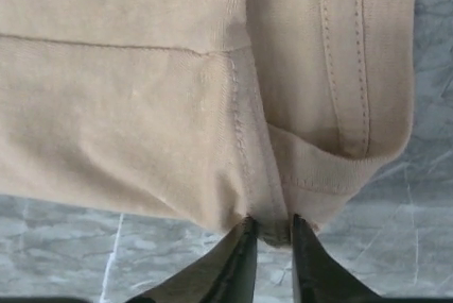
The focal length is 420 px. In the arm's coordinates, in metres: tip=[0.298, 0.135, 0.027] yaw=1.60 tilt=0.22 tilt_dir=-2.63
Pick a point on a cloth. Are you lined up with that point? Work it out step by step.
Cloth: pixel (210, 73)
Where the gripper would land: (273, 227)
Error right in the image ≈ -0.018 m
Error up in the image ≈ 0.055 m
Image right, in the arm's axes = (cos(yaw), sin(yaw)) = (cos(1.60), sin(1.60)) = (-0.029, 1.000)
Image up, in the arm's axes = (-sin(yaw), cos(yaw)) = (-1.000, -0.029)
Move = error right * image right + error up * image up = -0.018 * (-0.029, 1.000) + 0.055 * (-1.000, -0.029) = (-0.054, -0.020) m
New position = tip + move = (0.298, 0.135) + (-0.054, -0.020) = (0.244, 0.115) m
Distance to move = sqrt((-0.054)^2 + (-0.020)^2) = 0.058 m
Lined up (within 0.02 m)? 0.058 >= 0.02, so no
